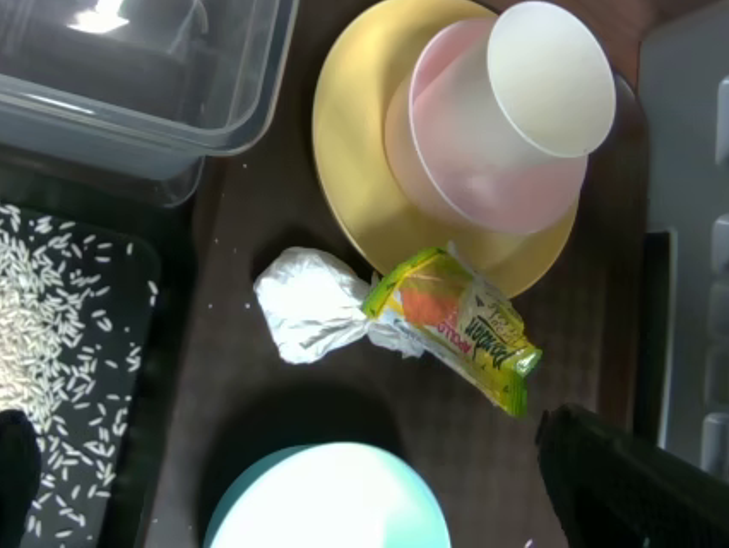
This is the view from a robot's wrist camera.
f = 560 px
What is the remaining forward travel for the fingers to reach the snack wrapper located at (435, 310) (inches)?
6.6
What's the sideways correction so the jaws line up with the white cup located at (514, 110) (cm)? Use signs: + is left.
-10.4
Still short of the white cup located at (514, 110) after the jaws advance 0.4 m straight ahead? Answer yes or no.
no
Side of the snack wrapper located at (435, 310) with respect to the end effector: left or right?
right
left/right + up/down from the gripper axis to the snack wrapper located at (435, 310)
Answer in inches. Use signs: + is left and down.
[-3.0, 3.3]
